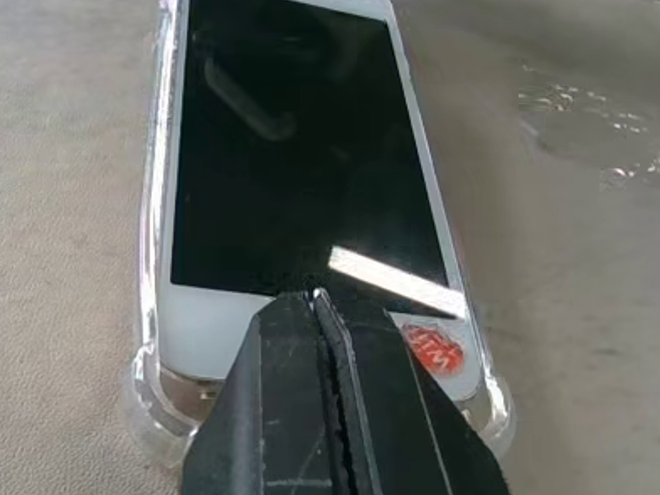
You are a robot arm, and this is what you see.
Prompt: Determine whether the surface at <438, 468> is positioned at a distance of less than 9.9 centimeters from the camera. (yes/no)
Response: yes

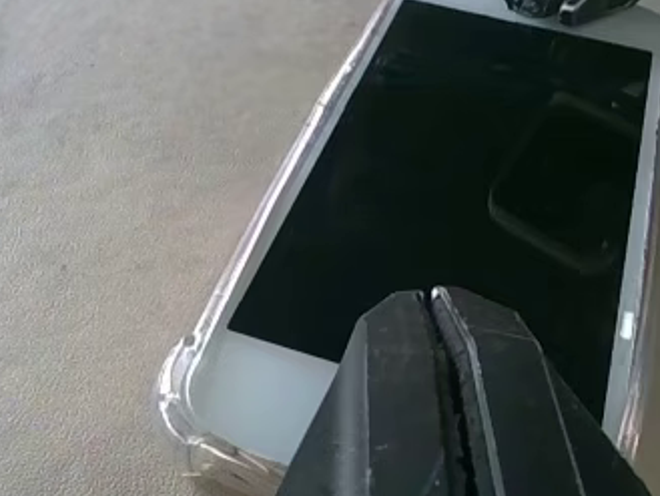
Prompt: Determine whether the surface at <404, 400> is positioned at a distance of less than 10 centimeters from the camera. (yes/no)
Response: yes

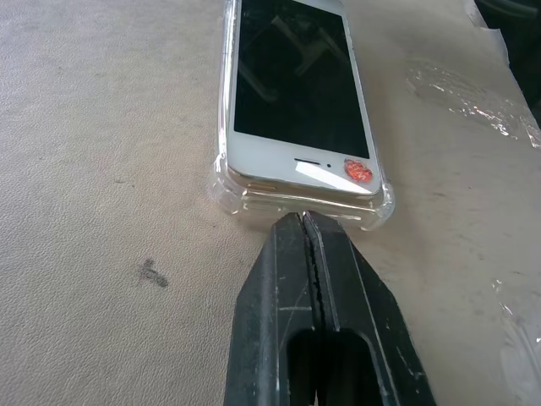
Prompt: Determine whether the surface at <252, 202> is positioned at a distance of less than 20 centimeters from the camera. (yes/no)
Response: yes

